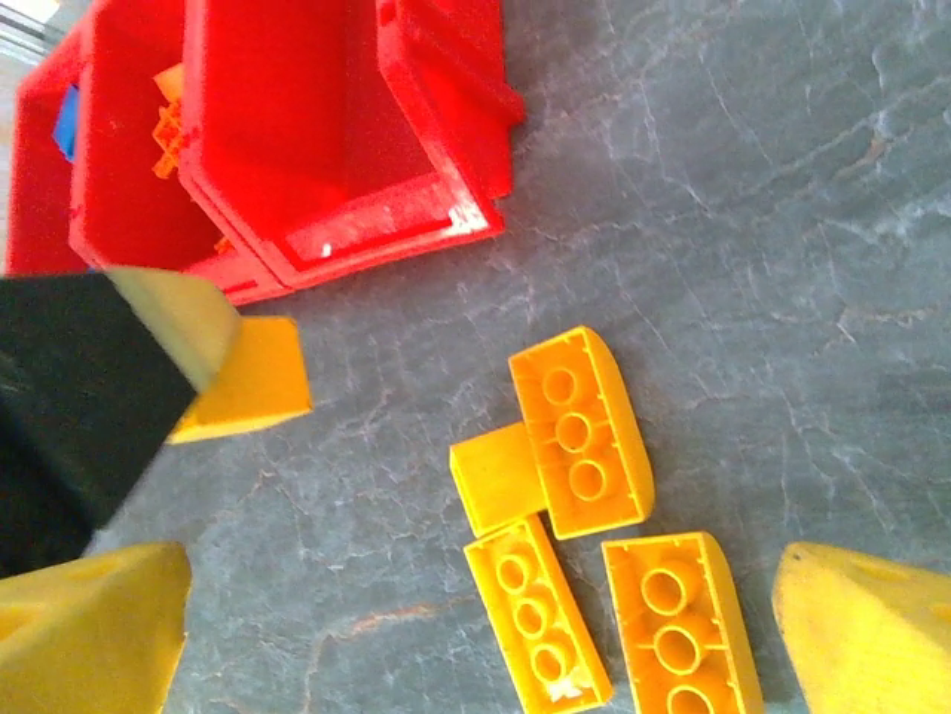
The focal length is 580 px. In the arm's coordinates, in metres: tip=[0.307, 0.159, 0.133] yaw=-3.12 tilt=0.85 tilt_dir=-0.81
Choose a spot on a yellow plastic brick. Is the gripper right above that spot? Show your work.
Yellow plastic brick: at (685, 643)
Going straight down, the gripper lands at: (706, 501)
Error right in the picture ≈ -0.003 m
Error up in the picture ≈ -0.039 m
Picture right, in the arm's axes = (cos(yaw), sin(yaw)) = (cos(-3.12), sin(-3.12)) = (-1.000, -0.022)
Picture up, in the arm's axes = (-sin(yaw), cos(yaw)) = (0.022, -1.000)
Move = error right × picture right + error up × picture up = -0.003 × (-1.000, -0.022) + (-0.039) × (0.022, -1.000) = (0.002, 0.039) m
Goal = tip + move = (0.307, 0.159) + (0.002, 0.039) = (0.309, 0.198) m
Distance to move = √(0.002² + 0.039²) = 0.039 m
Lined up (within 0.02 m)? 0.039 ≥ 0.02, so no
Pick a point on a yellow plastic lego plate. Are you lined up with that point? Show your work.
Yellow plastic lego plate: at (553, 661)
Going straight down, the gripper lands at: (706, 501)
Error right in the picture ≈ -0.052 m
Error up in the picture ≈ -0.057 m
Picture right, in the arm's axes = (cos(yaw), sin(yaw)) = (cos(-3.12), sin(-3.12)) = (-1.000, -0.022)
Picture up, in the arm's axes = (-sin(yaw), cos(yaw)) = (0.022, -1.000)
Move = error right × picture right + error up × picture up = -0.052 × (-1.000, -0.022) + (-0.057) × (0.022, -1.000) = (0.051, 0.058) m
Goal = tip + move = (0.307, 0.159) + (0.051, 0.058) = (0.358, 0.217) m
Distance to move = √(0.051² + 0.058²) = 0.077 m
Lined up (within 0.02 m)? 0.077 ≥ 0.02, so no
